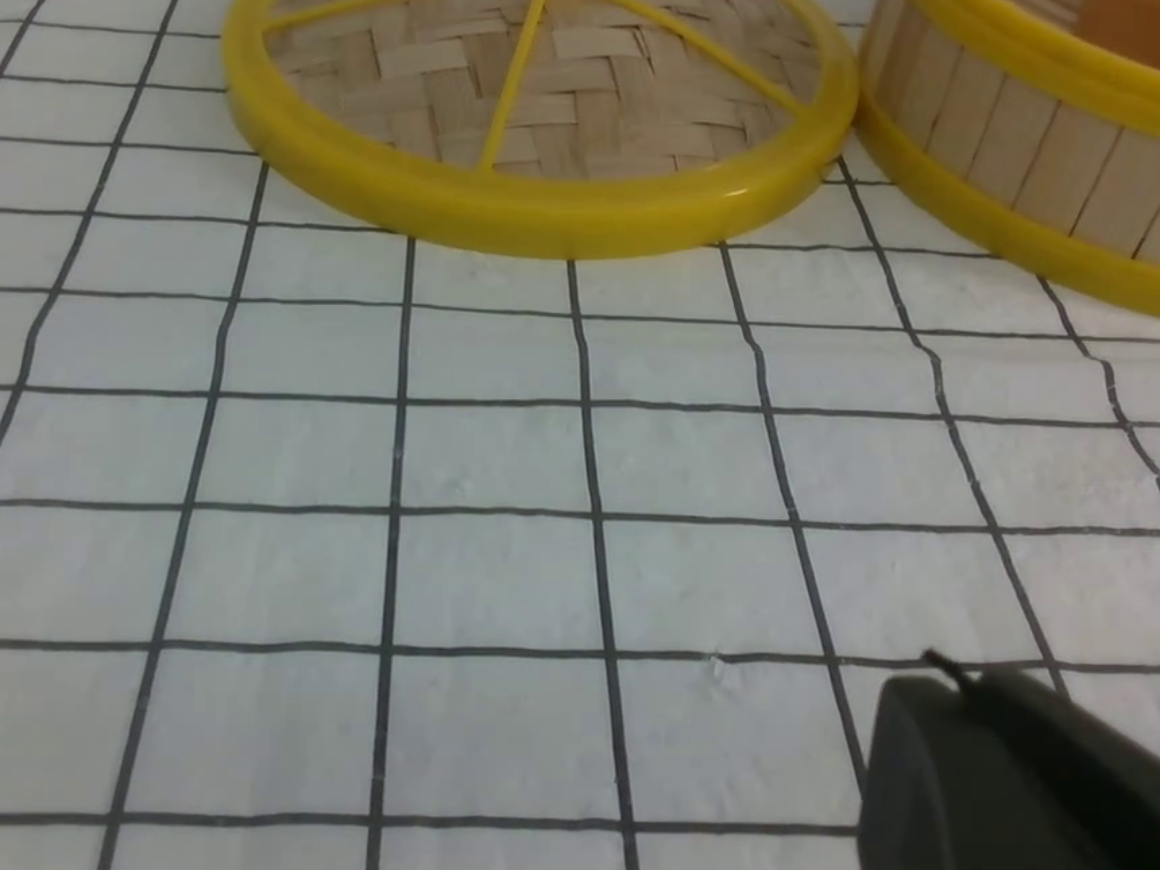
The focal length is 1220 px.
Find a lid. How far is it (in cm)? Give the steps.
Pixel: (541, 81)
Opposite edges: (231, 108), (853, 108)
Size in pixels = 853 - 231 = 622 px
True size ≈ 20.6 cm
Distance = focal length · true size / size in pixels = 1220 · 20.6 / 622 = 40.4 cm
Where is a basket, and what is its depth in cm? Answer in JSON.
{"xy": [1081, 159], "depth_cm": 35.0}
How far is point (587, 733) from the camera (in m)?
0.247
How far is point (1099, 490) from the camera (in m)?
0.308
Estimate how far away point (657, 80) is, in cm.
39.1
